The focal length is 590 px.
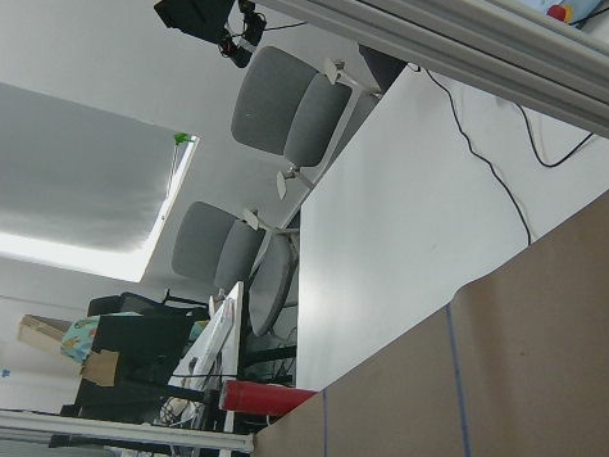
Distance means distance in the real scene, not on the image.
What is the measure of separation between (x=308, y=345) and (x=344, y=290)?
0.213m

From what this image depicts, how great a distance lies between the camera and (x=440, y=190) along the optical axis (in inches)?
43.00

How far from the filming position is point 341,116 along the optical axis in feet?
8.249

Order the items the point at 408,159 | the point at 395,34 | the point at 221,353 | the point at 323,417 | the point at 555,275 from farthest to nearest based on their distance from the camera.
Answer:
the point at 221,353, the point at 408,159, the point at 323,417, the point at 555,275, the point at 395,34

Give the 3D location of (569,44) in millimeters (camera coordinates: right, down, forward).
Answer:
(187, -130, 405)

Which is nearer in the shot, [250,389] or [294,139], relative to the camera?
[250,389]

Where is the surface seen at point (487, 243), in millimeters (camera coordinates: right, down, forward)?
(291, 24, 927)

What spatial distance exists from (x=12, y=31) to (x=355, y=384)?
251.3 centimetres

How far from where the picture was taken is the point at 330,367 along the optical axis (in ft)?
4.486

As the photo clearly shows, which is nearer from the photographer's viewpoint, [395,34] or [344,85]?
[395,34]

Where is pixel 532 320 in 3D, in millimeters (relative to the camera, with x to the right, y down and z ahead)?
(256, 103, 656)

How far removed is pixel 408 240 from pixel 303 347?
0.517 m

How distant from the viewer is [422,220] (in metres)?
1.134

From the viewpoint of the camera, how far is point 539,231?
82.4cm

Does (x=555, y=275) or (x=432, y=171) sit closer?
(x=555, y=275)

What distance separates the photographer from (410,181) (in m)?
1.205

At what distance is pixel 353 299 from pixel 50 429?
680mm

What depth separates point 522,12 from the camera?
1.310ft

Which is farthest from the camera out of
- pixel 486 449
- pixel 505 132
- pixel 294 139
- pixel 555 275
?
pixel 294 139

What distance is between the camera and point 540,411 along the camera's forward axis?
61.8 cm

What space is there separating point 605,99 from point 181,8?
2.924 feet

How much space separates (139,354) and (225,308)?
35.4 cm

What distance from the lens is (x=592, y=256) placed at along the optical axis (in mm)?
593
